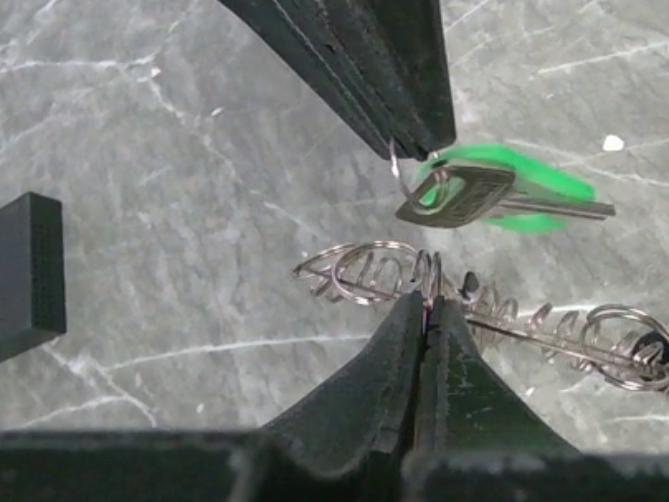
1. Estimate the camera's range to pixel (278, 25). Reply in plain English.
About 110mm.
2. Estimate the camera's range to pixel (258, 20). Reply in plain English.
About 110mm.
3. Estimate the camera's range to pixel (319, 184). Reply in plain English.
About 424mm.
4. Estimate the camera's range to pixel (603, 108). Reply in plain English.
About 336mm.
